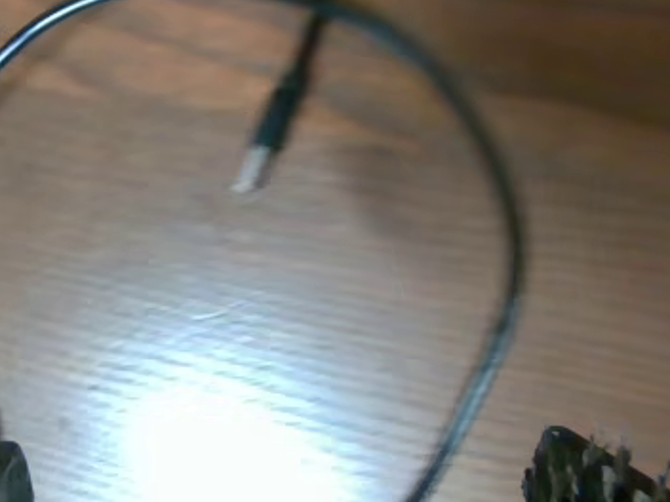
Is distance camera to the spot at pixel (x=136, y=501) smaller than 500 mm?
Answer:
yes
Give an estimate of the distance between the spot at pixel (x=261, y=173) and the spot at pixel (x=136, y=501).
Answer:
122 mm
From this vantage point, how far off is the spot at pixel (x=598, y=348)?
Answer:
189 mm
Please give distance of the spot at pixel (x=587, y=132) from the spot at pixel (x=109, y=491).
Answer:
193 mm
